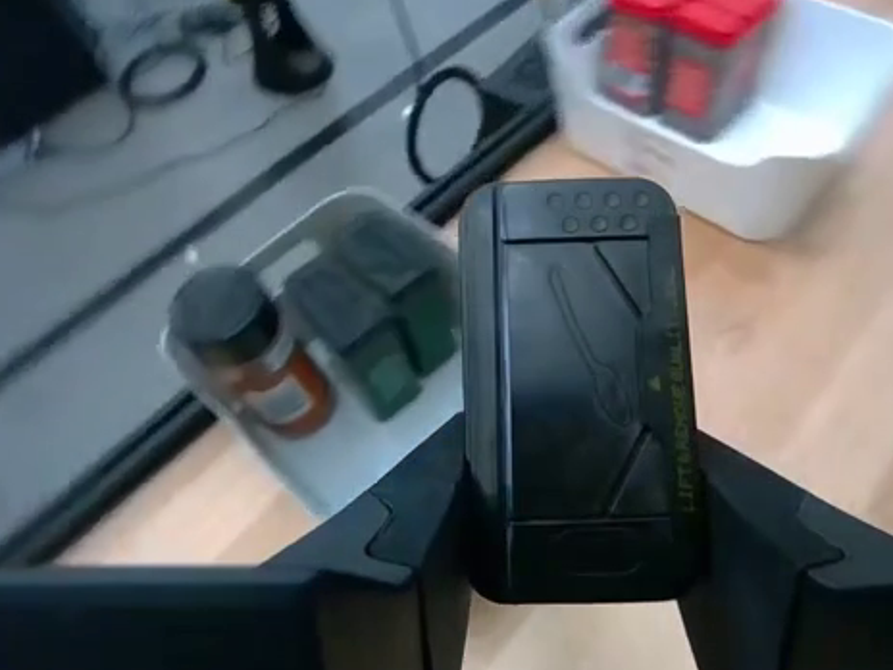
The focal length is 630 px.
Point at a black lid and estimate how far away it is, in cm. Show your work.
Position in the image: (224, 318)
Edge pixels: (188, 279), (263, 354)
Size in pixels = sqrt((263 - 188)^2 + (354 - 279)^2) = 106 px
Physical size ≈ 4.8 cm
Distance = focal length * physical size / size in pixels = 630 * 4.8 / 106 = 28.5 cm
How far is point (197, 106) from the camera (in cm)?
191.8
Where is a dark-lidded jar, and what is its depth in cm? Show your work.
Position in the image: (251, 353)
Edge pixels: (215, 385), (288, 325)
Size in pixels = sqrt((288 - 215)^2 + (385 - 325)^2) = 94 px
Physical size ≈ 4.4 cm
Distance = focal length * physical size / size in pixels = 630 * 4.4 / 94 = 29.5 cm
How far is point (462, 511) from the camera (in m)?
0.079
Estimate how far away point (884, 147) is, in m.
0.432
